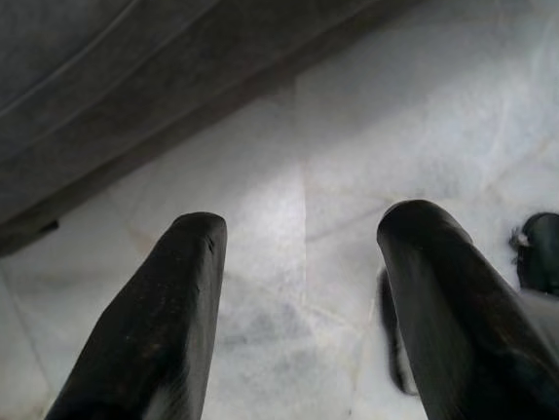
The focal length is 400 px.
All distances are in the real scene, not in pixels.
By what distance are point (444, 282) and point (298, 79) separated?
1.995 feet

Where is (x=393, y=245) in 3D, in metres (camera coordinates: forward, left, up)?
(0.094, -0.027, -0.008)

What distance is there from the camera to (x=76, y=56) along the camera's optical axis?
0.285m

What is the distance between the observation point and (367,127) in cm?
61.7

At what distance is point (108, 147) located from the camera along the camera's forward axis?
0.402 m

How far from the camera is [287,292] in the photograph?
2.082ft

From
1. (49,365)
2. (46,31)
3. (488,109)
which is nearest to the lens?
(46,31)

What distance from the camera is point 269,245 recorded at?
64.3 cm

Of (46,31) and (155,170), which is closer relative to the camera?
(46,31)

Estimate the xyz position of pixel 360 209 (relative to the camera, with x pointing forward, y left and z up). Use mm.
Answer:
(620, -127, 2)

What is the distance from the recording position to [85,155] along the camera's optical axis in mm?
395

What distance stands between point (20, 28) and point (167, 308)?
29.1 centimetres

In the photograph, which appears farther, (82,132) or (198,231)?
(82,132)

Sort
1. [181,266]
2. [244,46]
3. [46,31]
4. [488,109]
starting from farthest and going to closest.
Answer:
[488,109]
[244,46]
[46,31]
[181,266]

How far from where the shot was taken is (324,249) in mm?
627

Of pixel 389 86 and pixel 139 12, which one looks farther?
pixel 389 86

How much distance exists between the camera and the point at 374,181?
2.023ft

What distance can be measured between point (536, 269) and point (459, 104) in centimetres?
26.3

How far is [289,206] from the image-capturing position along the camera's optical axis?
638 mm

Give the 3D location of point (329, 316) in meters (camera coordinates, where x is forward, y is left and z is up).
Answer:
(0.623, -0.079, -0.165)

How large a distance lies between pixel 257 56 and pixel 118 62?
0.127m

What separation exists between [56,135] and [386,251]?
34.0 cm

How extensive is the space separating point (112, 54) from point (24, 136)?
112mm
